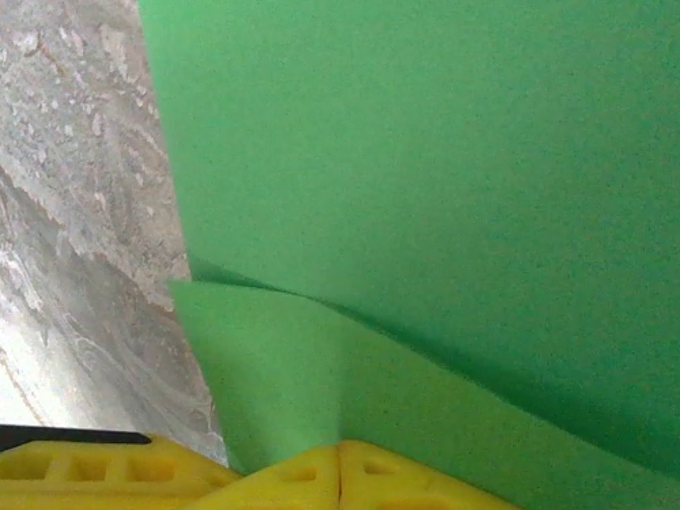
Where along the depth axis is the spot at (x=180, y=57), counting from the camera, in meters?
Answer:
I'd say 0.091 m.
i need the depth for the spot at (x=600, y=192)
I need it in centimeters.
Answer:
5.3 cm or so.
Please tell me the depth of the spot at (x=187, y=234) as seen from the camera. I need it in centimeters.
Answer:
Approximately 10.7 cm.
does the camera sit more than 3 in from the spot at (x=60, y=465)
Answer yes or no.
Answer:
Yes
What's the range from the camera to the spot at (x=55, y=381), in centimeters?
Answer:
I'd estimate 20.6 cm.
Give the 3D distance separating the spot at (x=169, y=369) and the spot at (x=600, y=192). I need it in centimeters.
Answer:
approx 11.1 cm
